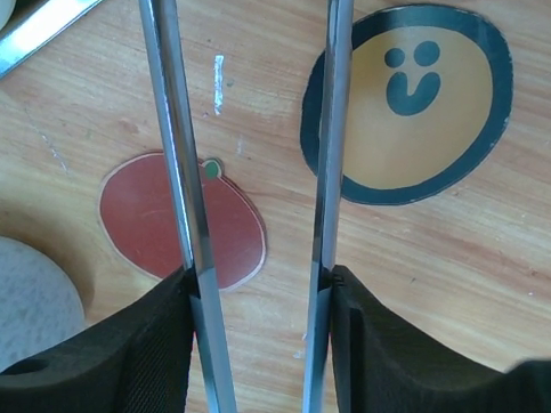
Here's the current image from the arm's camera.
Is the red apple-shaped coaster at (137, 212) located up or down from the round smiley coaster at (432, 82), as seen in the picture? down
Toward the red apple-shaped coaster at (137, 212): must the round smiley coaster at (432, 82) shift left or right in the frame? left
